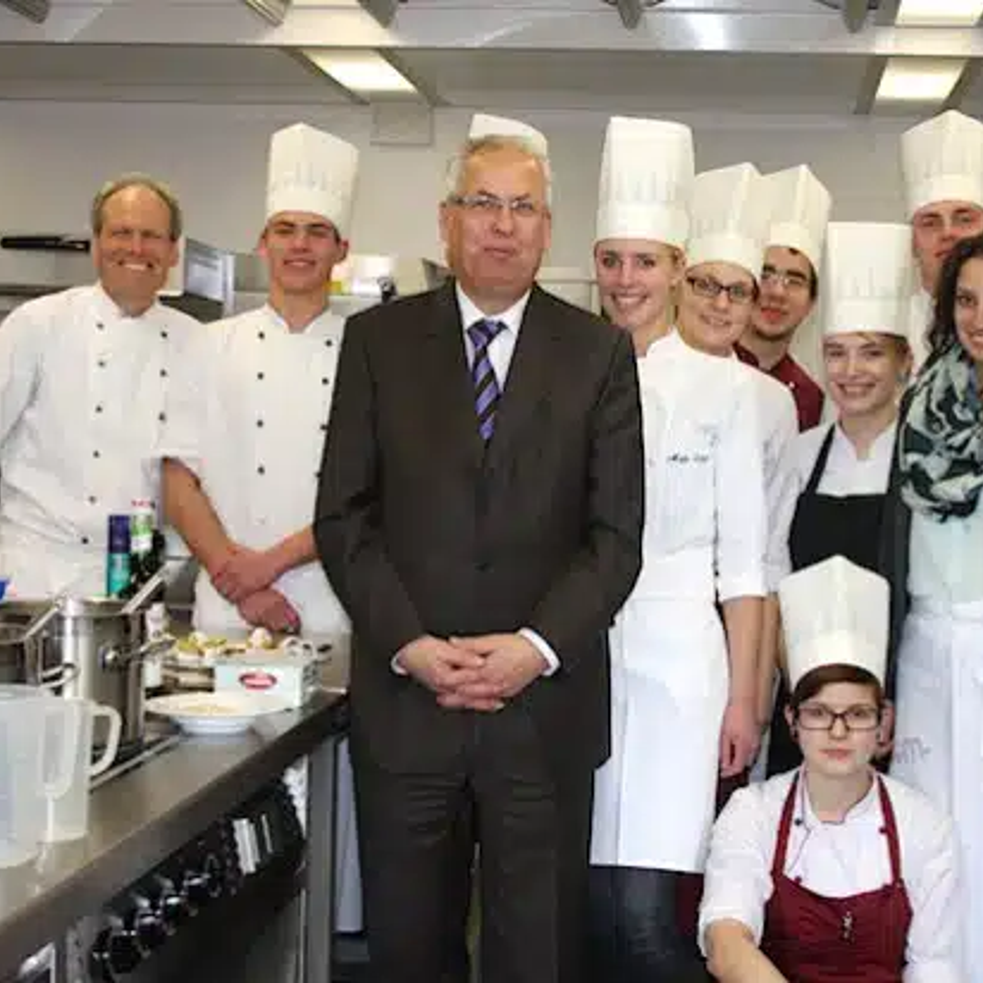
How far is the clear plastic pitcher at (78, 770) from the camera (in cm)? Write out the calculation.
Edge pixels: (85, 699), (77, 840)
True size ~ 12.6 cm
Size in the image = sqrt((85 - 77)**2 + (840 - 699)**2) = 141 px
Focal length ~ 1550 px
Depth = focal length * true size / size in the image = 1550 * 12.6 / 141 = 138.5 cm
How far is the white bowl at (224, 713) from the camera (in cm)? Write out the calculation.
Edge pixels: (146, 707), (286, 707)
True size ~ 17.2 cm
Size in the image = 286 - 146 = 140 px
Depth = focal length * true size / size in the image = 1550 * 17.2 / 140 = 190.4 cm
